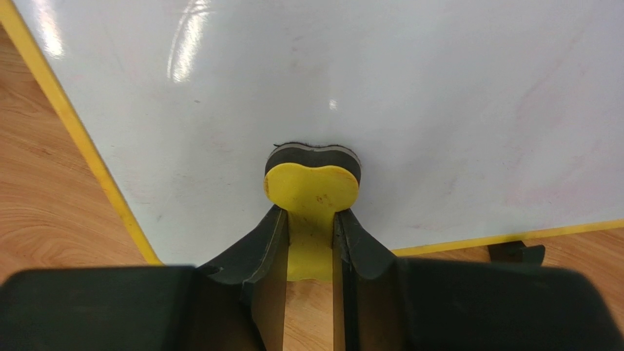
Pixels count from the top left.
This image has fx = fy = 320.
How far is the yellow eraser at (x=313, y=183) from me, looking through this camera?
12.2 centimetres
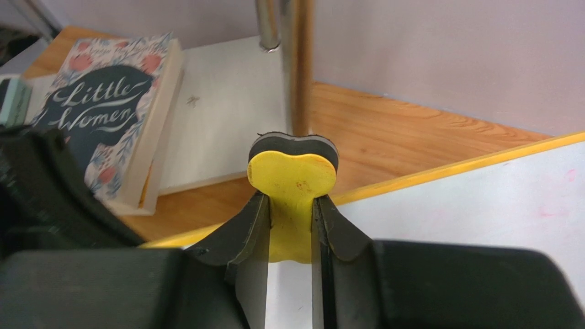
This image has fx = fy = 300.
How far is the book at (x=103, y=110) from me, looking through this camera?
30.2 centimetres
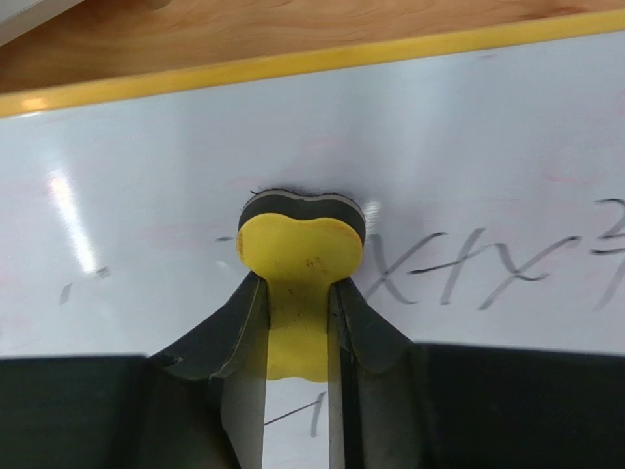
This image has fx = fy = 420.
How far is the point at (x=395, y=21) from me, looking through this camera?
27.2 centimetres
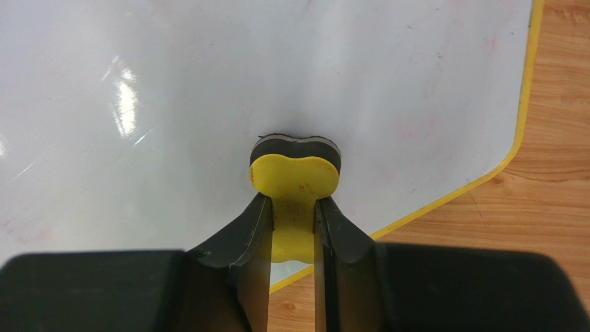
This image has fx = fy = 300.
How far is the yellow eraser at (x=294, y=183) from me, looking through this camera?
12.4 centimetres
